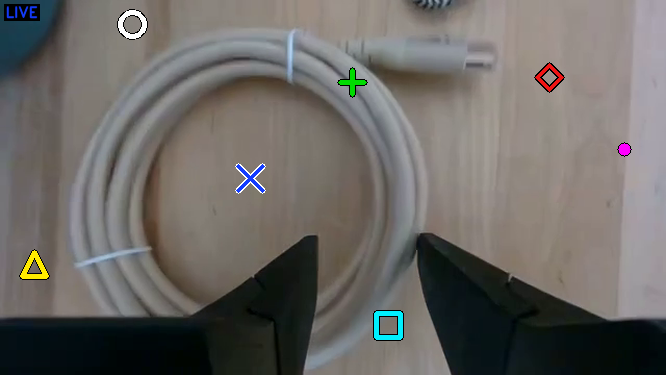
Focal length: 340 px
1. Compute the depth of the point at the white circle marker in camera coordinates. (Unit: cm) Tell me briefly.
Close to 14.4 centimeters.
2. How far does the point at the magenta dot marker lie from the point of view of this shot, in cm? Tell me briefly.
It's about 12.7 centimeters away.
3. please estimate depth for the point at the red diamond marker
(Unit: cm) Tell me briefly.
Its depth is about 12.9 centimeters.
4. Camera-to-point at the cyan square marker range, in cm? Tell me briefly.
Somewhere near 13.4 centimeters.
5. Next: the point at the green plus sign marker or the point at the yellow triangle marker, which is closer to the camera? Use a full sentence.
It looks like the point at the green plus sign marker is nearer.
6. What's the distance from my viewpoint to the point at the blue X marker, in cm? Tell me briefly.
Roughly 13.9 centimeters.
